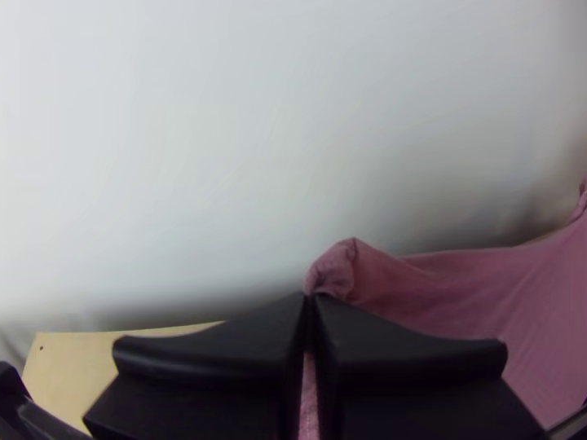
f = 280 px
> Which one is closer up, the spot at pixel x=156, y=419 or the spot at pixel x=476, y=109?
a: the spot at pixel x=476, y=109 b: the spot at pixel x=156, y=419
b
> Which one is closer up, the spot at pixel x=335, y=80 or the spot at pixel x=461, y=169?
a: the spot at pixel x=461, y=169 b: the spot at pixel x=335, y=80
b
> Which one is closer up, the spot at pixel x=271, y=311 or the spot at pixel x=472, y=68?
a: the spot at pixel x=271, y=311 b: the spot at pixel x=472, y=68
a
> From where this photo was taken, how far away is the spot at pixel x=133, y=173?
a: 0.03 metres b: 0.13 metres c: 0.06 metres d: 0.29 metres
d
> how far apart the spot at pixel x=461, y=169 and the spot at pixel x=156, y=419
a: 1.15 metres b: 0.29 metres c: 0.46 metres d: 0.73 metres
c
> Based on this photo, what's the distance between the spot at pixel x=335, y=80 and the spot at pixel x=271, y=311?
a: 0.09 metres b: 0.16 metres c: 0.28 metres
c
